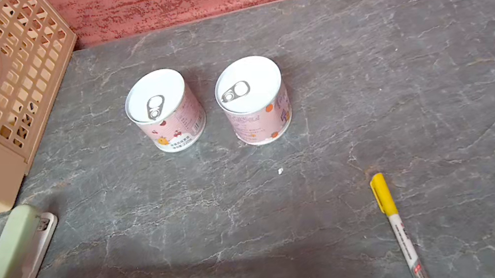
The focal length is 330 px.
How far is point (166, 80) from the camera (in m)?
0.40
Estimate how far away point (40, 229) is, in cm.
39.7
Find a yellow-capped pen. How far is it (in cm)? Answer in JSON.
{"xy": [379, 188], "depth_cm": 32.7}
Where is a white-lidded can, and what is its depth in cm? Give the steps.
Location: (163, 106)
Opposite edges: (139, 80), (196, 139)
Size in pixels = √((196 - 139)² + (139 - 80)²) = 82 px
Actual size ≈ 9.6 cm
Distance = focal length · actual size / size in pixels = 330 · 9.6 / 82 = 38.6 cm
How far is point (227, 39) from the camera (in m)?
0.51
